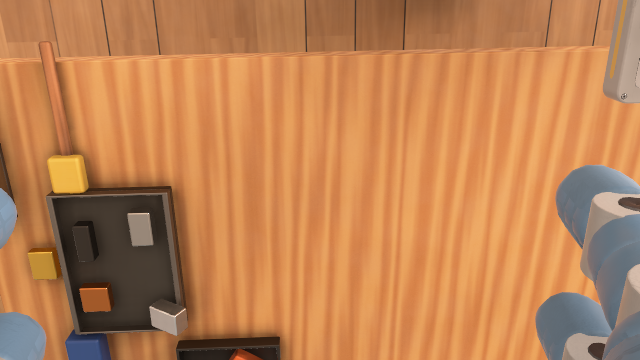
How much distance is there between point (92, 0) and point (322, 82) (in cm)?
92.9

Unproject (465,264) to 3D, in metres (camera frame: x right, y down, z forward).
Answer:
(0.218, 0.126, 0.766)

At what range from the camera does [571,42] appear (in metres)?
1.39

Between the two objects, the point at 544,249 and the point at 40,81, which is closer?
the point at 40,81

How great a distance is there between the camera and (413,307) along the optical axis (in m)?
0.79

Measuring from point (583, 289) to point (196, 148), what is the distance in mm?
619

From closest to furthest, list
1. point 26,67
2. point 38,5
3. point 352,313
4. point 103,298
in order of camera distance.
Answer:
point 26,67
point 103,298
point 352,313
point 38,5

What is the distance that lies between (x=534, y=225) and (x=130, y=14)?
1.10m

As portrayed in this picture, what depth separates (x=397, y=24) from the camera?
4.449ft

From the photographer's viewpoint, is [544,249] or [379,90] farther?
[544,249]

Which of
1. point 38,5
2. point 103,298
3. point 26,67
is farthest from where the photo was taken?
point 38,5

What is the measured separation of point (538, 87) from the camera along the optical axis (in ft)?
2.22

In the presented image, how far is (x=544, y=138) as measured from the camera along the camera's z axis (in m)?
0.70

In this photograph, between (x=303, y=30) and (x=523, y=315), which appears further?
(x=303, y=30)

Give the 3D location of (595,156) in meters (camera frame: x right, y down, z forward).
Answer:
(0.384, -0.033, 0.714)

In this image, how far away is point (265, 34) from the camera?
4.434ft

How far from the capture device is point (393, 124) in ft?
2.25

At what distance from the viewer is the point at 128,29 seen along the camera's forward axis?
4.374 feet

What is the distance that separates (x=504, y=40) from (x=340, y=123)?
2.934ft

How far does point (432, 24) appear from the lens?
136.0cm

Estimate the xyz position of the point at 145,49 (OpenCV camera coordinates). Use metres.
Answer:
(-0.461, -0.345, 1.352)

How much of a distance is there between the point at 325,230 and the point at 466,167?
0.712ft

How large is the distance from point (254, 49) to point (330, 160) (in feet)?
2.49
